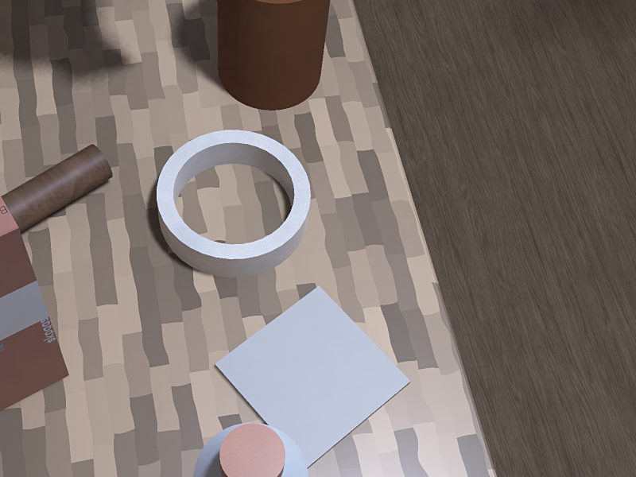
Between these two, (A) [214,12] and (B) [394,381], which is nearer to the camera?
(B) [394,381]

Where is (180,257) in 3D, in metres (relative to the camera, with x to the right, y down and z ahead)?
(-0.086, 0.012, 0.635)

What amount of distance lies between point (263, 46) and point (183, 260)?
145mm

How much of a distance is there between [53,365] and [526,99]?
5.000 feet

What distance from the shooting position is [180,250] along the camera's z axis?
0.625 m

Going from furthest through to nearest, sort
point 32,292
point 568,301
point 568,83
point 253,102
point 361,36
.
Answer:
point 568,83
point 568,301
point 361,36
point 253,102
point 32,292

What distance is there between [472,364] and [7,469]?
118.0cm

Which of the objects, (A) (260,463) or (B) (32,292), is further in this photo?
(B) (32,292)

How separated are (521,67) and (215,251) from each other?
58.75 inches

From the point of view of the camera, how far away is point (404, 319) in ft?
2.058

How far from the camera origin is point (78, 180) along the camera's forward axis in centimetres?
63.4

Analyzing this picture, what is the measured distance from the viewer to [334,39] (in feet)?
2.421

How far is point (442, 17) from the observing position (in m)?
2.041

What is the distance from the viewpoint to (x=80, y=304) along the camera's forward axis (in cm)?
61.5

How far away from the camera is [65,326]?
0.607 metres

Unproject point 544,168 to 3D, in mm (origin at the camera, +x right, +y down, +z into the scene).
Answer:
(419, -130, 1871)

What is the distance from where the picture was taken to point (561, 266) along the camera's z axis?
1766 mm
